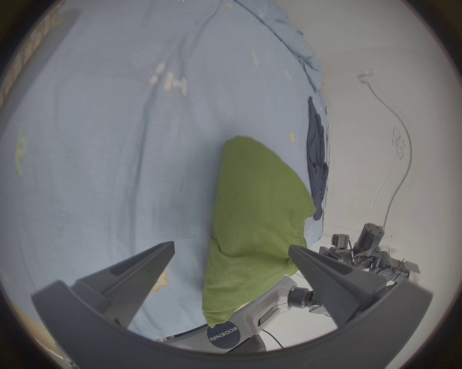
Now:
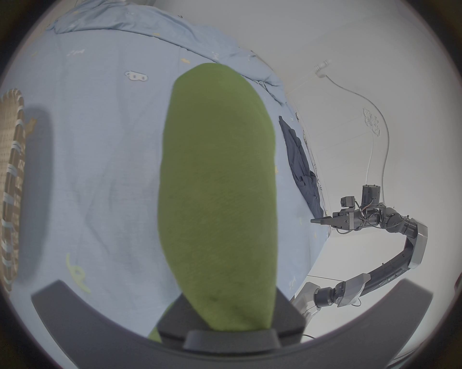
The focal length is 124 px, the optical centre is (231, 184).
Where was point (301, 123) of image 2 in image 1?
[328, 118]
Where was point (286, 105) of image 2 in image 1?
[319, 93]
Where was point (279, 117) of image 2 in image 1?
[310, 97]
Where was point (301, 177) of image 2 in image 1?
[314, 164]
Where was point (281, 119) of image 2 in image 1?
[310, 100]
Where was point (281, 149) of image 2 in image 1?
[303, 124]
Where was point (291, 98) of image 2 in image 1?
[326, 92]
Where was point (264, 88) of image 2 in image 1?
[301, 66]
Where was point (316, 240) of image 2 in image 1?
[307, 237]
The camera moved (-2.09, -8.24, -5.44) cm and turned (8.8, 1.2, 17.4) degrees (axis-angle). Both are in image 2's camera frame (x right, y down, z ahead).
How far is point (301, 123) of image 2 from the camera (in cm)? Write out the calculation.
In image 1: (328, 118)
Lens distortion: too large to triangulate
Estimated depth: about 93.1 cm
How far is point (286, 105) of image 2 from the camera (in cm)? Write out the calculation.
In image 1: (319, 93)
Lens distortion: too large to triangulate
Estimated depth: about 84.7 cm
